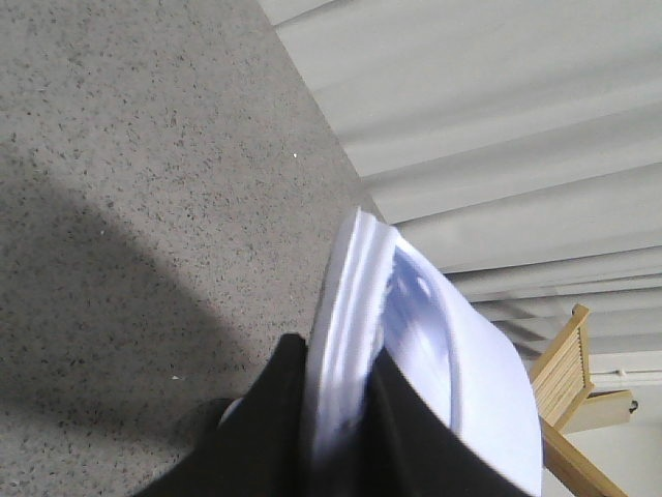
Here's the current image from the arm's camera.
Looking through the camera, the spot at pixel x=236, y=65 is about 44.8 centimetres away.
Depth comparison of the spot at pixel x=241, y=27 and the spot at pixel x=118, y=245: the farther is the spot at pixel x=241, y=27.
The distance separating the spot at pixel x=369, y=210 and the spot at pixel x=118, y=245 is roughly 47.9 centimetres.
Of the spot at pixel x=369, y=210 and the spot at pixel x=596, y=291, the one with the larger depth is the spot at pixel x=596, y=291.
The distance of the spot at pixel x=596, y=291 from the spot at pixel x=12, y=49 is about 99.8 centimetres.
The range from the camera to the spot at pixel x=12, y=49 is 25.1 centimetres.
